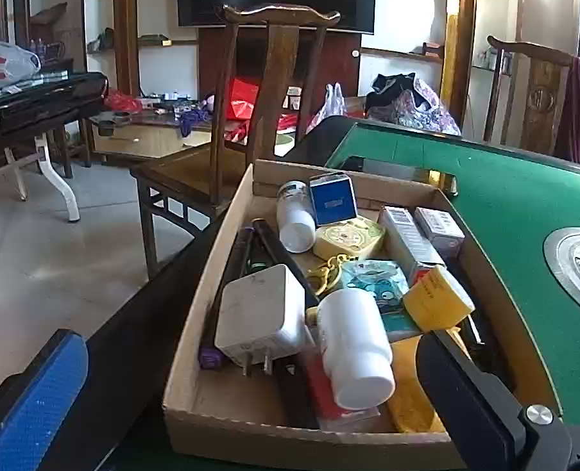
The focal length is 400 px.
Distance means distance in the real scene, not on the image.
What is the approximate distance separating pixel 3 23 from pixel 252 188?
317.4cm

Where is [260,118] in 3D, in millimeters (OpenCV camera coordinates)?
(-75, -312, 1020)

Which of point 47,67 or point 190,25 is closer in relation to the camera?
point 190,25

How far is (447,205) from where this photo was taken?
367 millimetres

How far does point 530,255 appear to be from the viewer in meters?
0.361

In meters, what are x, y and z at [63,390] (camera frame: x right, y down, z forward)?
(-0.058, 0.042, 0.085)

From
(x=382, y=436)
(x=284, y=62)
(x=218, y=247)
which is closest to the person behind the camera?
(x=382, y=436)

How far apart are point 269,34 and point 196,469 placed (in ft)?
3.010

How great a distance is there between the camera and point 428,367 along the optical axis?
0.103 meters

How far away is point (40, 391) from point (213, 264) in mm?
181

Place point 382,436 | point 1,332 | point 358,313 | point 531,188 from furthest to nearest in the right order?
point 1,332 → point 531,188 → point 358,313 → point 382,436

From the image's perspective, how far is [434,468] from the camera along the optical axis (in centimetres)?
16.5

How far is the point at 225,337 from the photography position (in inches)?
8.16

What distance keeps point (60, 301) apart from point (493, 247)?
143.9 cm

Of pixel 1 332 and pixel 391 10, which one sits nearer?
pixel 1 332

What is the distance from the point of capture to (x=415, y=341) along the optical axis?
207mm

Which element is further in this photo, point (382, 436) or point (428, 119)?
point (428, 119)

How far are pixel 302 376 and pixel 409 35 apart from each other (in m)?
2.277

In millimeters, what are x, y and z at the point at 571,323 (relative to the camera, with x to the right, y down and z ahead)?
(243, 78, 270)

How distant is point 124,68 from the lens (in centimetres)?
249.7

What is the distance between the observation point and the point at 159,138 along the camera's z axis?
226.1cm

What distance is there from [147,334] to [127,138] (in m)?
2.385

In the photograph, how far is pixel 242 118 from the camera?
2200 millimetres
